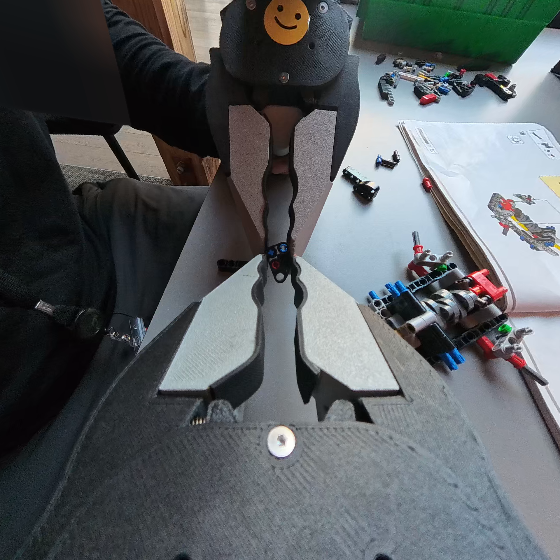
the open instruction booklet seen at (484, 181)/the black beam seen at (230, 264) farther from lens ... the open instruction booklet
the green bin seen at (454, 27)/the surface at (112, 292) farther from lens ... the green bin seen at (454, 27)
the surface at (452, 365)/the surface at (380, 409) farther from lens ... the surface at (452, 365)
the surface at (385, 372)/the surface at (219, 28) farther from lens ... the surface at (219, 28)
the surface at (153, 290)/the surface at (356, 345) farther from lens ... the surface at (153, 290)
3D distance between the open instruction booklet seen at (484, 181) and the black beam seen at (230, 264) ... 279 millimeters
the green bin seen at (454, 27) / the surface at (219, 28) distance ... 2927 millimeters
